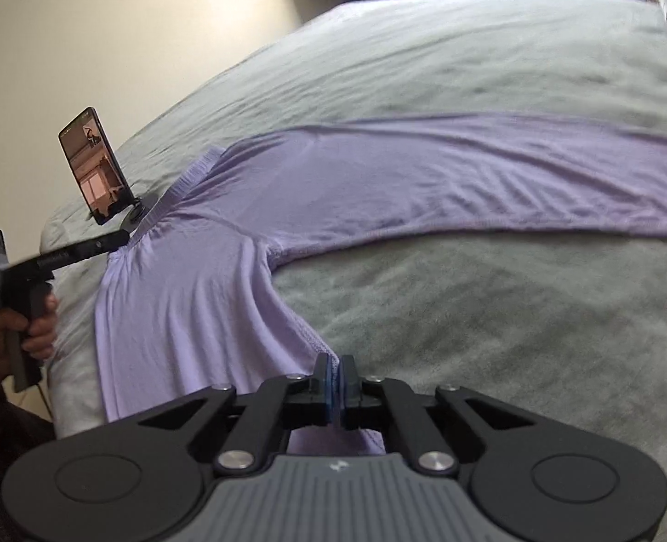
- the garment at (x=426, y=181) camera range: 236 millimetres.
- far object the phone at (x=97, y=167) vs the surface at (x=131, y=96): The surface at (x=131, y=96).
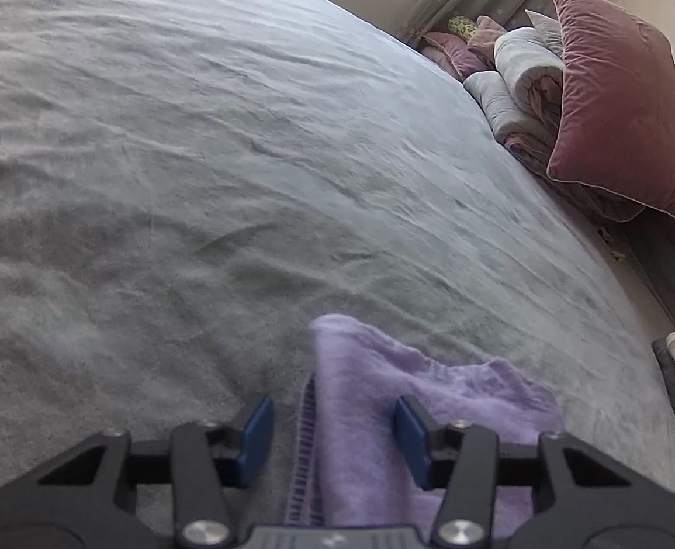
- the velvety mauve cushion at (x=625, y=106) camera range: 761 millimetres.
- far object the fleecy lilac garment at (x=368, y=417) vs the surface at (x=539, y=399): The surface at (x=539, y=399).
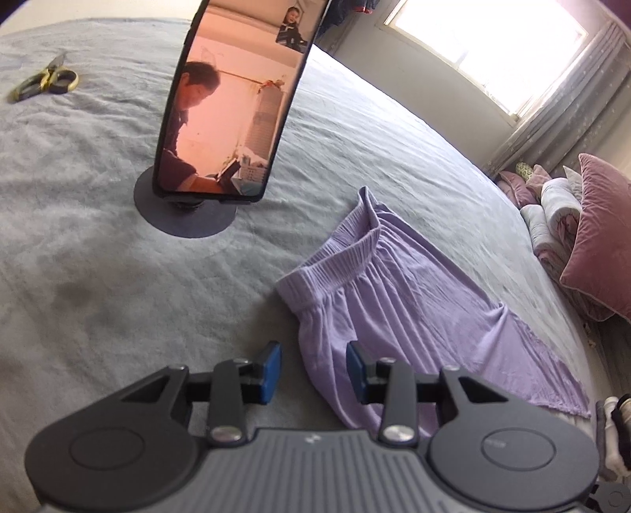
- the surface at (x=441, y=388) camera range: 85 millimetres.
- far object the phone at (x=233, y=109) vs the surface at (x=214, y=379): The phone at (x=233, y=109).
